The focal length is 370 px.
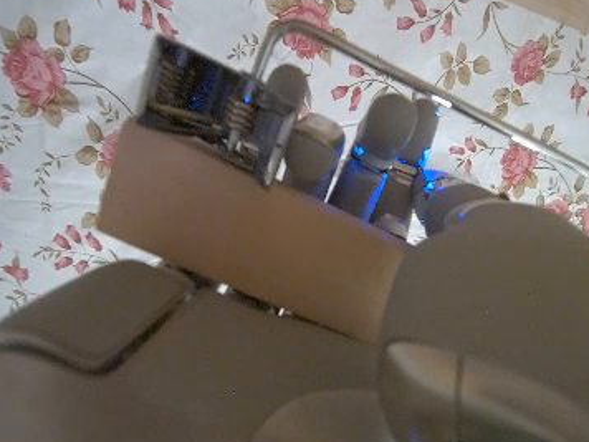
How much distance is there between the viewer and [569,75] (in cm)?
46.6

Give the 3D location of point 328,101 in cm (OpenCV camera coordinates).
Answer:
(4.2, -13.2, 44.5)

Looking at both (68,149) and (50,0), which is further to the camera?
(68,149)

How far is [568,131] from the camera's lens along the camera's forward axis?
49.0cm

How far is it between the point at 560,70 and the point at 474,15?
0.479 feet

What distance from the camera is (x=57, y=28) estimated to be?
398mm

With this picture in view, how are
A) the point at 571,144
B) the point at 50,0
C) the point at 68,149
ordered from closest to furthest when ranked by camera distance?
the point at 50,0 → the point at 68,149 → the point at 571,144

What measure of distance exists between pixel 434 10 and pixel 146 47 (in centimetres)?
32.4

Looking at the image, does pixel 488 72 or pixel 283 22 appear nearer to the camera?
pixel 283 22

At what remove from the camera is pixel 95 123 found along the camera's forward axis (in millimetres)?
432

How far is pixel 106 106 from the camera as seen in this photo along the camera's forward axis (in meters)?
0.427

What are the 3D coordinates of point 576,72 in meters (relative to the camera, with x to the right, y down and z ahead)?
(0.377, -0.183, 0.467)

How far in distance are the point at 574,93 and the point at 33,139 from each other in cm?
67.1

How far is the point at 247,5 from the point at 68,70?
199 millimetres

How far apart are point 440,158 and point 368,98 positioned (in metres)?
0.127

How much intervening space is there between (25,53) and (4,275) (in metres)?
0.249

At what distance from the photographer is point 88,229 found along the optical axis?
47.2 centimetres

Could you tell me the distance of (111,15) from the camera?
0.397 metres

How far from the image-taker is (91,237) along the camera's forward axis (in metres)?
0.476

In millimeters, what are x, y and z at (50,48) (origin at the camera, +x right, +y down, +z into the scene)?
(-248, -162, 403)

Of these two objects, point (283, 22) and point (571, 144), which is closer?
point (283, 22)

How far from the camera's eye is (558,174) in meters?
0.508

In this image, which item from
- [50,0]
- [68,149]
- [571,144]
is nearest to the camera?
[50,0]
